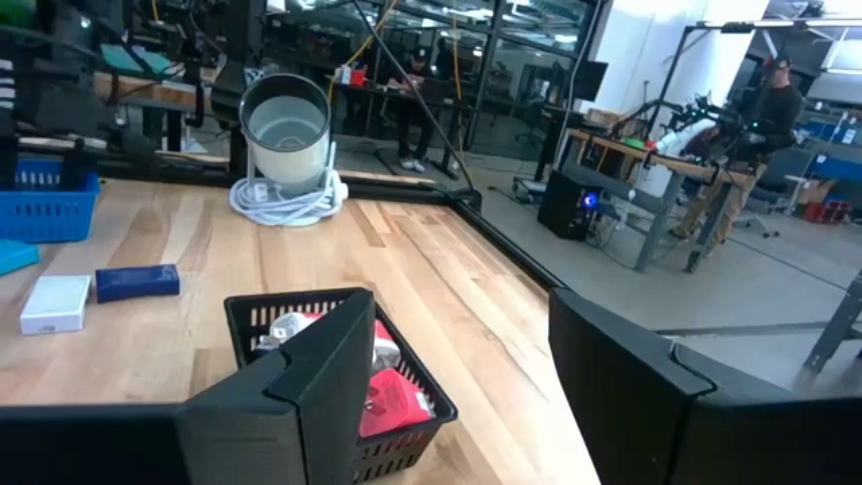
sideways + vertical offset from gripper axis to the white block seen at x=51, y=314 Left by 29.1 centimetres; down by 10.7 centimetres.
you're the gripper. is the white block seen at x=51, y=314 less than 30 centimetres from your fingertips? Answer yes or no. No.
